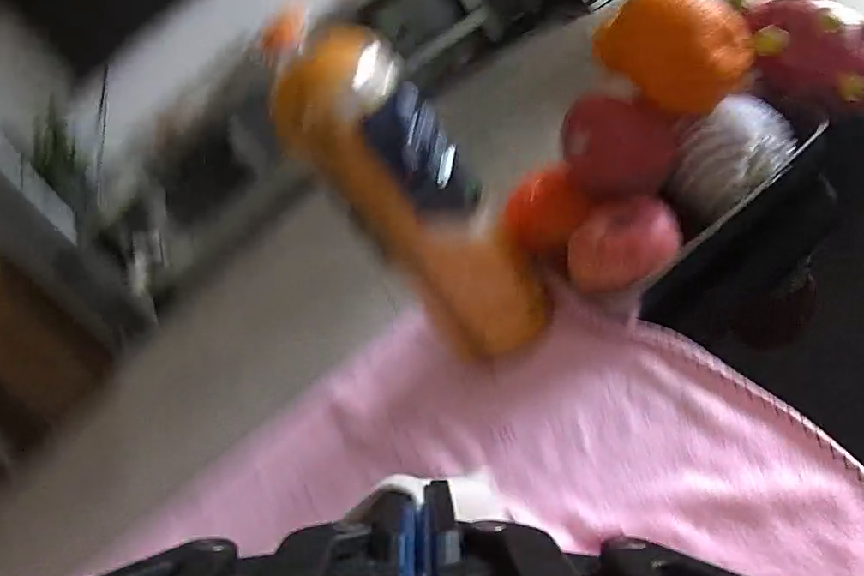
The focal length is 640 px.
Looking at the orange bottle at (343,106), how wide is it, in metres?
0.080 m
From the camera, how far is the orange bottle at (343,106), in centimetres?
36.8 cm
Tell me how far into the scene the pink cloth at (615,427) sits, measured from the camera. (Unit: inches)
15.4 in
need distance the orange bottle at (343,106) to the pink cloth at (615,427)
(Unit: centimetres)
26.3 cm
